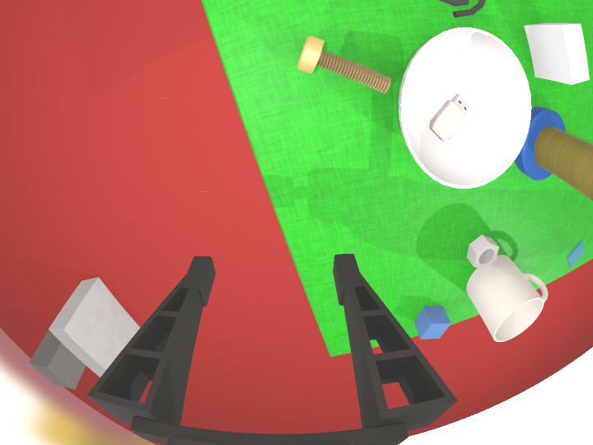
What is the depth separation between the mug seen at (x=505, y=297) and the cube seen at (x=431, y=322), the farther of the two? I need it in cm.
6.8 centimeters
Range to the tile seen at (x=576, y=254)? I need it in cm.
32.8 centimeters
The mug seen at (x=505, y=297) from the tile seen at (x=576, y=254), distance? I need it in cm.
28.0 centimeters
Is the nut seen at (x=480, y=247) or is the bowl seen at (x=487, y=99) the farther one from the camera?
the nut
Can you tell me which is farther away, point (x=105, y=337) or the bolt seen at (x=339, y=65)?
point (x=105, y=337)
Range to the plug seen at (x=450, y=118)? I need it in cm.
21.6 centimeters
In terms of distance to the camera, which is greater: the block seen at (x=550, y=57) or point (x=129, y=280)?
point (x=129, y=280)
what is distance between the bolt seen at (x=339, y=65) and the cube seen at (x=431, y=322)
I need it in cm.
34.1 centimeters
